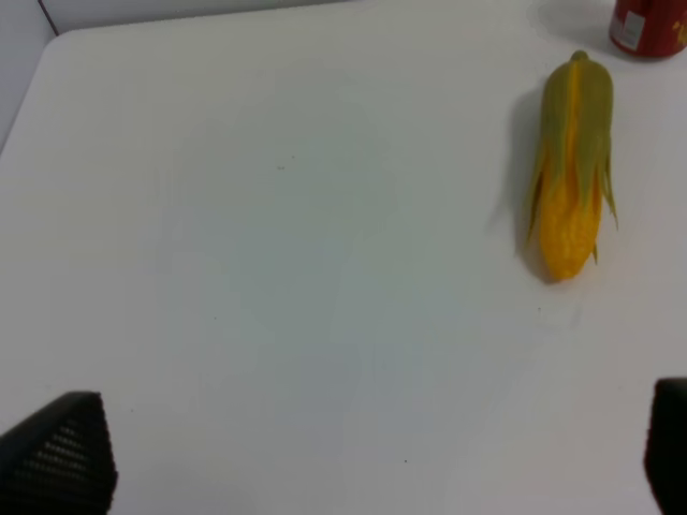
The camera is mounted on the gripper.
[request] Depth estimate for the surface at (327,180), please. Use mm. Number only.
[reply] 447
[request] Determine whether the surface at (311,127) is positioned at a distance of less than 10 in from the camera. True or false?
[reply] false
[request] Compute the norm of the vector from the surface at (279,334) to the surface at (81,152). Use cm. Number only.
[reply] 23.9
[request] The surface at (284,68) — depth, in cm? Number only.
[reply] 53.9
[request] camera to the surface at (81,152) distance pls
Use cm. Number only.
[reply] 49.7
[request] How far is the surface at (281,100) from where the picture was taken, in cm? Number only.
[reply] 51.2
